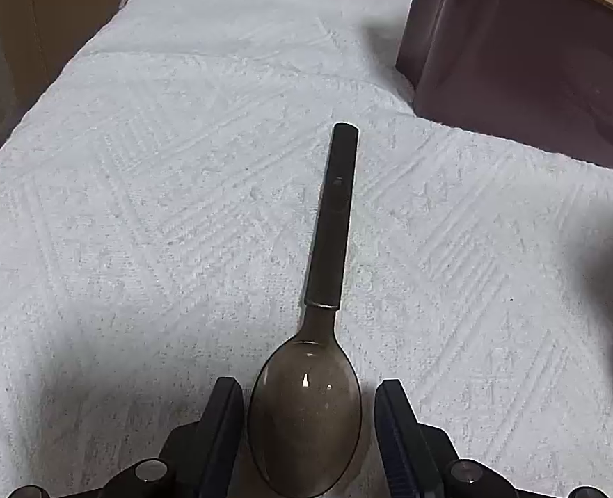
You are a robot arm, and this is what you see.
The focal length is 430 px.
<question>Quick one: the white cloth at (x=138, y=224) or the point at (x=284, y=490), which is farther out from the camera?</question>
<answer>The white cloth at (x=138, y=224)</answer>
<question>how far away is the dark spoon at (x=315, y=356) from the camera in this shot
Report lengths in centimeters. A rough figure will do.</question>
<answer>Around 12 centimeters</answer>
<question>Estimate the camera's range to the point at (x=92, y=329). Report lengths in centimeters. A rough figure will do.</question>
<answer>Around 12 centimeters</answer>
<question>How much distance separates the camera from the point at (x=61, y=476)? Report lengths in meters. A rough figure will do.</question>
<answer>Around 0.09 meters</answer>
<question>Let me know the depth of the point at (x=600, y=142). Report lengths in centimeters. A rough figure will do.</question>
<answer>Around 21 centimeters</answer>
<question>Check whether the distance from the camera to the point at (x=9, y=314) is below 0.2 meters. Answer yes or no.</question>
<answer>Yes</answer>
